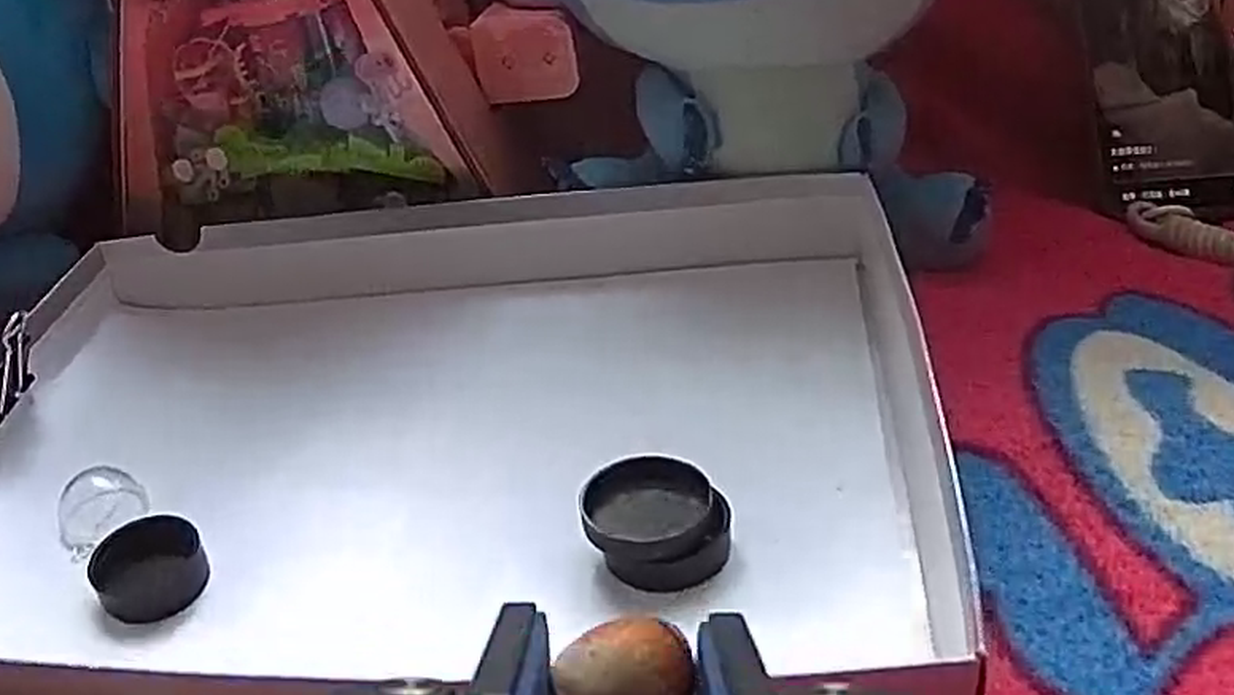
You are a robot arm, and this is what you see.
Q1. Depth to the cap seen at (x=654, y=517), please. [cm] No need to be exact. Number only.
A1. 30

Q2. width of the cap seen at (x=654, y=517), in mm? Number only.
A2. 37

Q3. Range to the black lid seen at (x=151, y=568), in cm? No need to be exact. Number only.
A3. 30

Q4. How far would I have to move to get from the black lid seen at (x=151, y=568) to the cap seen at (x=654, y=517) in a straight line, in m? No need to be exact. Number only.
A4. 0.14

